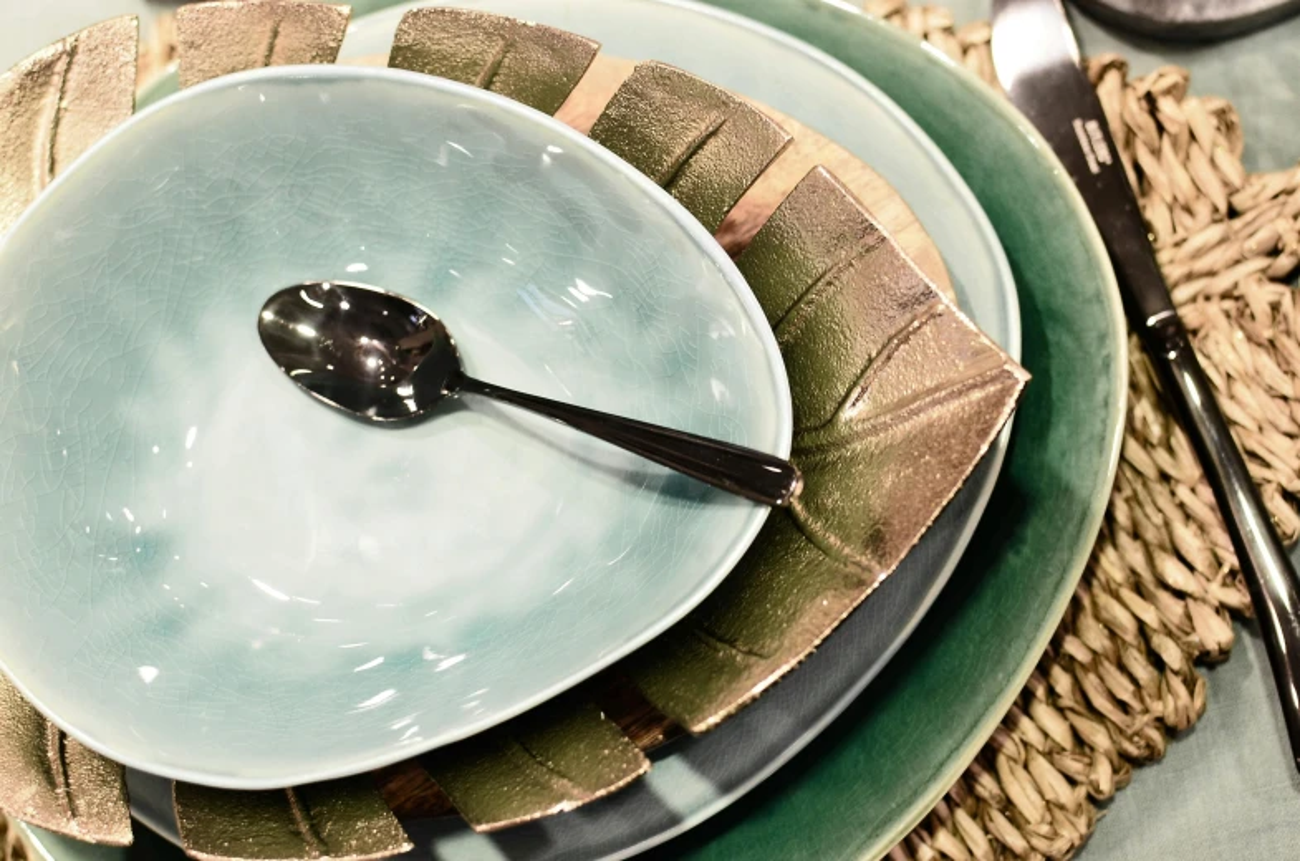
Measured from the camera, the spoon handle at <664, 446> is 34.3 centimetres away.
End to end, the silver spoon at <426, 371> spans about 15.3 centimetres.
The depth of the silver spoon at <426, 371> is 39.6 centimetres.
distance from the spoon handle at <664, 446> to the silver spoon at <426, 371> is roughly 8.5 centimetres
